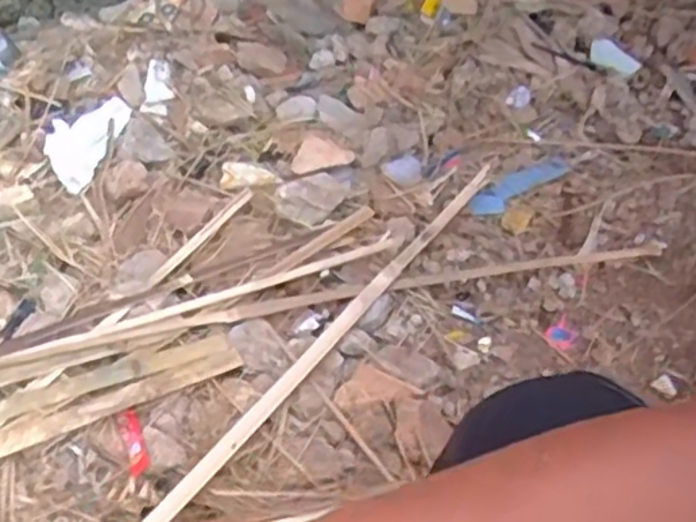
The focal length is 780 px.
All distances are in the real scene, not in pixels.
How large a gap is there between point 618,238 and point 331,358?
445 mm

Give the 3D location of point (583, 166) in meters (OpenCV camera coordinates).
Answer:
(0.354, -0.142, 1.166)

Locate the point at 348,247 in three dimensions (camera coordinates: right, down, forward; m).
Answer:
(0.001, -0.018, 1.044)

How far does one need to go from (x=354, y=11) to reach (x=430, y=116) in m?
0.305

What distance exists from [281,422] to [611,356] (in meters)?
0.403

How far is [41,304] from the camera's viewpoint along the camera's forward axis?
0.988 meters

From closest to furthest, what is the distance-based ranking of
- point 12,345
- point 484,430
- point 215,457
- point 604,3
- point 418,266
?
point 484,430
point 215,457
point 12,345
point 418,266
point 604,3

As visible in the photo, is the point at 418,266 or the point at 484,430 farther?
the point at 418,266

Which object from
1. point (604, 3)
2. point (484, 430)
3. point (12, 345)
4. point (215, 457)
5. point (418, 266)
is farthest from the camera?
point (604, 3)

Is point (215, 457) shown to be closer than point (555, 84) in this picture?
Yes

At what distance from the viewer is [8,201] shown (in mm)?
1081

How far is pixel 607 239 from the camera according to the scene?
42.26 inches

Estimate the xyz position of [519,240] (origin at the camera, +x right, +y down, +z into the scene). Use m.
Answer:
(0.235, -0.028, 1.065)

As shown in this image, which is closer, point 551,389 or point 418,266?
point 551,389

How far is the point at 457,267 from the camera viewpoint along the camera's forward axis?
3.402ft

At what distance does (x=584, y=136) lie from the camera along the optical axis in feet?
3.920

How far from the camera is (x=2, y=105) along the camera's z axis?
1256mm

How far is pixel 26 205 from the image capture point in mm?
1092

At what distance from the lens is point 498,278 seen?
1.026 meters

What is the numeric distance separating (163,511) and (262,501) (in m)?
0.097

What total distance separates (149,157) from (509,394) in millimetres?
806

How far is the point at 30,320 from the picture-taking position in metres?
0.967

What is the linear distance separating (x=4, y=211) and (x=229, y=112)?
360mm
